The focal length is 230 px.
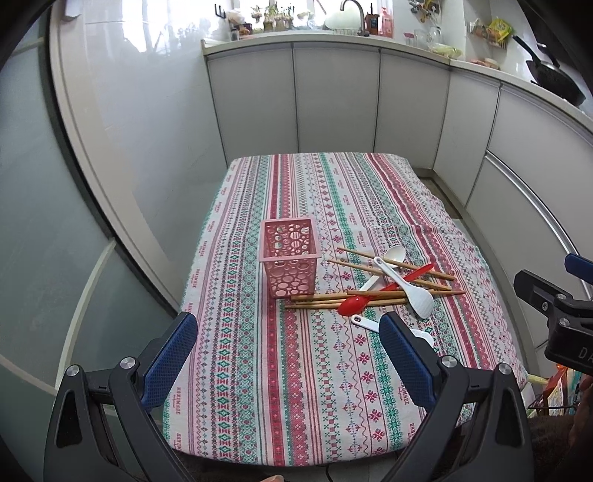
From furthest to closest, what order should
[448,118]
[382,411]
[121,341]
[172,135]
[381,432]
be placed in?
[448,118], [172,135], [121,341], [382,411], [381,432]

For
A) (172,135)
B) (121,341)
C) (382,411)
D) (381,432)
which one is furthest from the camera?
(172,135)

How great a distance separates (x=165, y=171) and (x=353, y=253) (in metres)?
0.605

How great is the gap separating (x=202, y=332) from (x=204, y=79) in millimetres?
1038

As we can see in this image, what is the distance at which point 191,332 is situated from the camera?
10.3 centimetres

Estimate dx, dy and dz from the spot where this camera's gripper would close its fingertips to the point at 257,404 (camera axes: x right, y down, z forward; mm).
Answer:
(-40, 161, 111)

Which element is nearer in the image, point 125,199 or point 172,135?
point 125,199

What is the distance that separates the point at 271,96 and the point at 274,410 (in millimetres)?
1135

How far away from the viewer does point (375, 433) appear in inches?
7.91

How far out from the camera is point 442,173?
3.341ft

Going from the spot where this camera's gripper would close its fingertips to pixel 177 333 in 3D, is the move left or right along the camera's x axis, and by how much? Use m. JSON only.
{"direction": "left", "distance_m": 0.050}

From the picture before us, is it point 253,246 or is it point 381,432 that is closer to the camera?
point 381,432

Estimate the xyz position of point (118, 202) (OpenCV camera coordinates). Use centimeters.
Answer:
(-27.7, -7.7, 28.5)

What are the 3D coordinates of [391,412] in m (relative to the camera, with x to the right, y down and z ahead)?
(0.133, 0.210, 0.219)

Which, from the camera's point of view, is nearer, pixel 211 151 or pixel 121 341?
pixel 121 341

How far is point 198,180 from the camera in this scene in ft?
2.775

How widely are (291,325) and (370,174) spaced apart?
0.492 meters

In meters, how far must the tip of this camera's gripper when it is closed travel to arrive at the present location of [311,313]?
0.214

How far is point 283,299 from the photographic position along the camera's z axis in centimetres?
35.2

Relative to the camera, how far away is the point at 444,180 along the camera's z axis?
39.55 inches

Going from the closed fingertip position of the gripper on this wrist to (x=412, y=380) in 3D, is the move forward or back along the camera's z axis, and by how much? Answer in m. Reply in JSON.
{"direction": "back", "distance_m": 0.061}

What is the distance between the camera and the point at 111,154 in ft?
0.833

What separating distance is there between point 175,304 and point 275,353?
0.966 ft

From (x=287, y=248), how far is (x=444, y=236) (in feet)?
1.152

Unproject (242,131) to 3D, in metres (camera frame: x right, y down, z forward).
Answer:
(-0.241, -0.604, 1.027)

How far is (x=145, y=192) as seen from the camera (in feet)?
1.703

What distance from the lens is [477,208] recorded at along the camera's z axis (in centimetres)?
75.3
